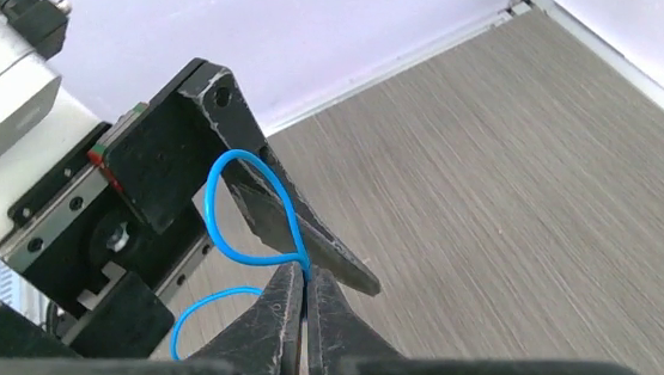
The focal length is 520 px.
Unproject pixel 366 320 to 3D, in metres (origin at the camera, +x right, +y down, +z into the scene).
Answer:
(0.035, 0.137, 0.527)

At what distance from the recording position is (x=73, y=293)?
0.657 feet

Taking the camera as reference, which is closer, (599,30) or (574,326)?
(574,326)

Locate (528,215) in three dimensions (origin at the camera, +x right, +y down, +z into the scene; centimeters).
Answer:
(20.6, 3.0, 55.0)

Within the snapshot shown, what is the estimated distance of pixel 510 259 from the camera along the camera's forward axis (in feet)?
1.73

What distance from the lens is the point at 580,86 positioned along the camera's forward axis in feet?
2.08

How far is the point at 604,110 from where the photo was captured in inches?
23.82

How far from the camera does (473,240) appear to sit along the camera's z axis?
54.9 centimetres

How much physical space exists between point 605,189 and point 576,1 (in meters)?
0.29

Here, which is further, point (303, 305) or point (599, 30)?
point (599, 30)

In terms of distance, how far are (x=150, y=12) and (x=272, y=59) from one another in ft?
0.57

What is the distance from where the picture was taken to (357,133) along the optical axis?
2.229ft

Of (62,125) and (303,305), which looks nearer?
(303,305)

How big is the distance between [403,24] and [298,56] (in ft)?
0.53

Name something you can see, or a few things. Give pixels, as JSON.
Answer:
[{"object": "blue cable", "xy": [219, 209]}]

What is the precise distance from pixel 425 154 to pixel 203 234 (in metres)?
0.42

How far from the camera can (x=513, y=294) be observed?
1.656 feet

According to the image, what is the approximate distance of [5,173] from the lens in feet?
0.58
